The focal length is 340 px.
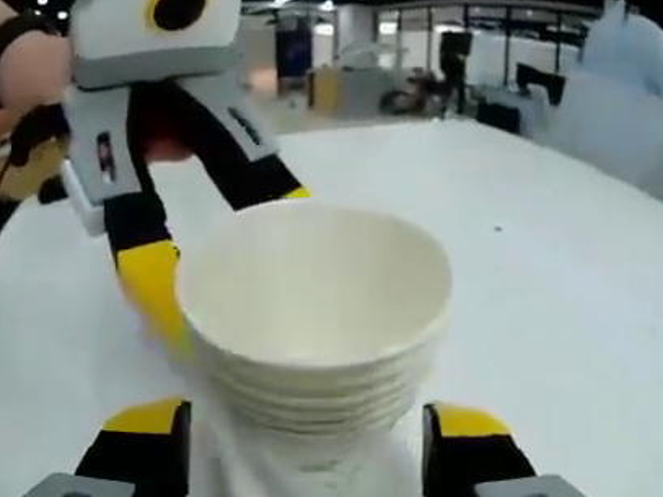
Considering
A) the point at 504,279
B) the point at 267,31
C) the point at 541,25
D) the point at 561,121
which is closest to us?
the point at 504,279

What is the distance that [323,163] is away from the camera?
1.719 ft

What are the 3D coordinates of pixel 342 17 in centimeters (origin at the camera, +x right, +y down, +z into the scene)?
(28.7, -400.5, 501.9)

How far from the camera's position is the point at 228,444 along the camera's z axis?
0.474 ft

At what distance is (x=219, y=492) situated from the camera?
0.121 meters

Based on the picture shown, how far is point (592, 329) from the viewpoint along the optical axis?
0.212m

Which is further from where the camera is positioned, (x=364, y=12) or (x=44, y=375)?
(x=364, y=12)

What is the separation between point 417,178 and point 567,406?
0.373 meters

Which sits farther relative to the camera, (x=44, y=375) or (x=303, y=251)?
(x=44, y=375)

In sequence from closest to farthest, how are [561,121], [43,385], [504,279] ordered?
1. [43,385]
2. [504,279]
3. [561,121]

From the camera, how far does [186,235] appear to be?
32.2cm

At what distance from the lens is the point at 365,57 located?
15.993 feet

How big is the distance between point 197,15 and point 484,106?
4.554 metres

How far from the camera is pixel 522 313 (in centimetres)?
23.3

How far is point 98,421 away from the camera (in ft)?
0.463

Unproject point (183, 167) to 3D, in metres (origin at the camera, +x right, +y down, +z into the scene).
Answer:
(-0.243, -0.137, 0.523)

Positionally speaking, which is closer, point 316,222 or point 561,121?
point 316,222

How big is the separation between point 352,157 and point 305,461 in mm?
491

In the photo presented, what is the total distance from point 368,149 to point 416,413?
513 millimetres

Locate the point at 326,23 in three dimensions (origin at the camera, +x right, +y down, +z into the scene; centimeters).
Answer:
(0.1, -386.3, 503.4)

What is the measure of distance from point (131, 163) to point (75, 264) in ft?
0.757

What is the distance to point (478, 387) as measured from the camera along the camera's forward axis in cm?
17.8

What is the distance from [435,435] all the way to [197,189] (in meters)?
0.420
